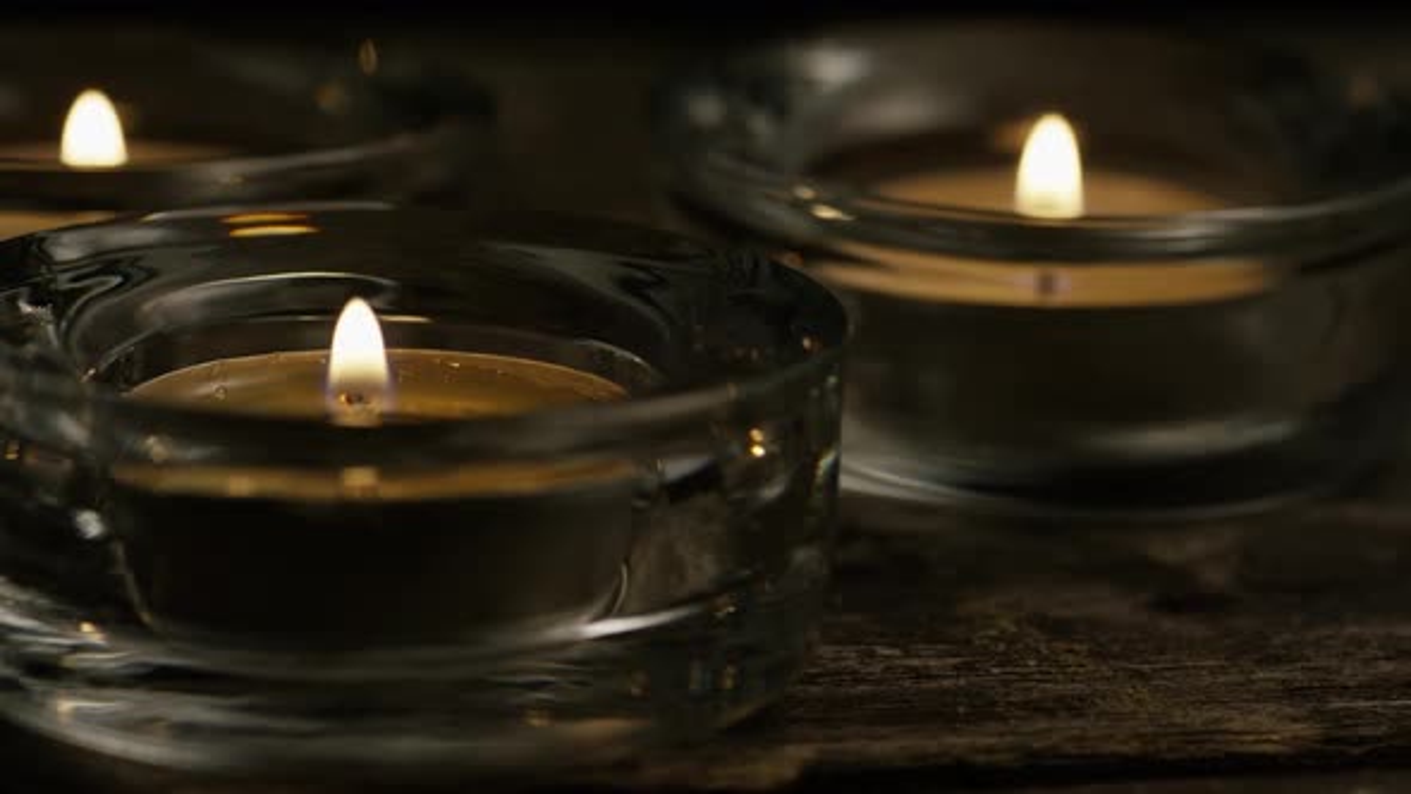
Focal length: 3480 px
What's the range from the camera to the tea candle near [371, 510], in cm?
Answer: 25.3
